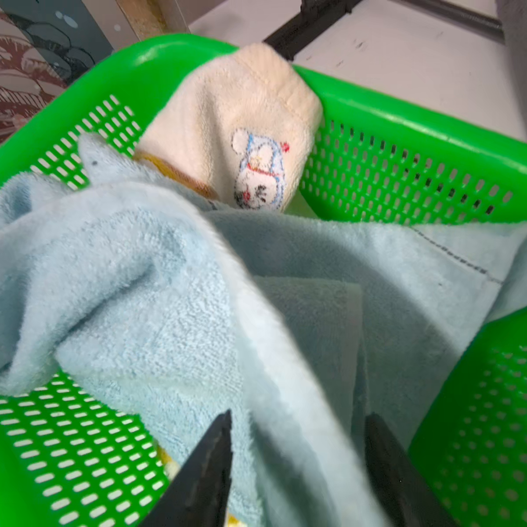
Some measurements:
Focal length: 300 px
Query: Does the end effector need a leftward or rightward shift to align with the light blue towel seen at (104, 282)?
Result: left
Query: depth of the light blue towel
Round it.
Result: 0.13 metres
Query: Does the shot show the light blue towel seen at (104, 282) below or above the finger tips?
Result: above
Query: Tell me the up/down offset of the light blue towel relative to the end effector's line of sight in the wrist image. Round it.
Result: 0.02 metres up
